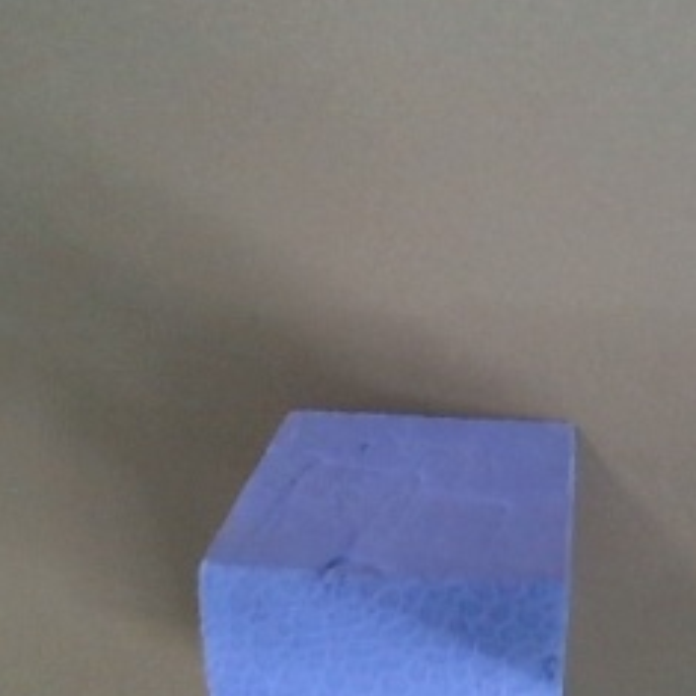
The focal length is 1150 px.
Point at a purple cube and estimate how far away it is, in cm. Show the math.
Pixel: (386, 576)
Edge pixels: (203, 628), (564, 644)
Apparent span = √((564 - 203)² + (644 - 628)²) = 361 px
True span ≈ 5.6 cm
Distance from the camera = focal length × true span / apparent span = 1150 × 5.6 / 361 = 17.8 cm
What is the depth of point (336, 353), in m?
0.228
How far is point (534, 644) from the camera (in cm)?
17.6
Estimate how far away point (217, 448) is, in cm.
23.8
